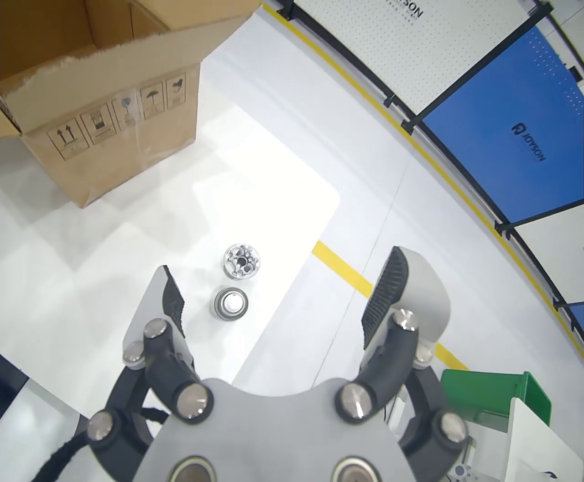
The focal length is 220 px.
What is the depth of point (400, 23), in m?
1.53
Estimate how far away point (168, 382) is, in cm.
6.5
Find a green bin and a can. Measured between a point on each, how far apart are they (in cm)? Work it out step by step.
Green bin: at (488, 391), depth ≈ 108.3 cm
Can: at (230, 304), depth ≈ 27.8 cm
Difference across the image ≈ 136.0 cm
Depth difference = 108.3 - 27.8 = 80.5 cm
Straight-line distance = √(difference across the image² + depth difference²) = √(136.0² + 80.5²) = 158.0 cm
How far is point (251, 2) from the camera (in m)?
0.29
